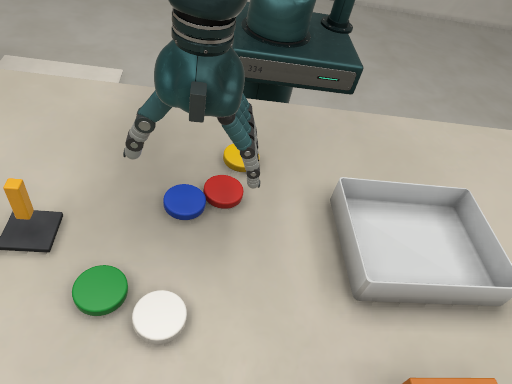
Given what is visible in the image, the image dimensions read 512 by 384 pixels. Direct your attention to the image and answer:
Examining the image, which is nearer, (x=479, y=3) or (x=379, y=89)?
(x=379, y=89)

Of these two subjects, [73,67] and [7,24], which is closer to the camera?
[73,67]

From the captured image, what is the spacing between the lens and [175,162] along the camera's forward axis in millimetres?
624

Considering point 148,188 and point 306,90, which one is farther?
point 306,90

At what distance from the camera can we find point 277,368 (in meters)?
0.434

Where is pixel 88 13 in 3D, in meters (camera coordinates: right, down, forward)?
(-1.080, -1.151, 2.533)

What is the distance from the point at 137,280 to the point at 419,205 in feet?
1.493

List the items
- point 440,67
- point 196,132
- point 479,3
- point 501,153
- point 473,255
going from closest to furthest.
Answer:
point 473,255 → point 196,132 → point 501,153 → point 440,67 → point 479,3

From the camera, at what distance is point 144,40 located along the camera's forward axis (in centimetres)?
242.4

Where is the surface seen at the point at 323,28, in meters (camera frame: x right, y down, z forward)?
(0.179, -0.433, 1.040)

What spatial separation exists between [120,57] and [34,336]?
212.5cm

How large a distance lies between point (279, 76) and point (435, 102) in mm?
1962

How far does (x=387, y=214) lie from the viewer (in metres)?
0.622

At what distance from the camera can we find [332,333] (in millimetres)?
473

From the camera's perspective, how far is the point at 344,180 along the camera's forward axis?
0.596 metres

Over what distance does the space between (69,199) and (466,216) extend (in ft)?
1.961

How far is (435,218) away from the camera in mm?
635

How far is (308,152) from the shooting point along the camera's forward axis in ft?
2.294

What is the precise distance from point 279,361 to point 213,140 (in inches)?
14.92

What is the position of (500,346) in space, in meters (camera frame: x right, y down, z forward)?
(0.312, 0.197, 0.501)

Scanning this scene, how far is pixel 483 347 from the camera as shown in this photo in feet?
1.625

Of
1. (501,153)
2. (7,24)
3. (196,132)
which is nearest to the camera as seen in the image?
(196,132)

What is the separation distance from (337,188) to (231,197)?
0.160m
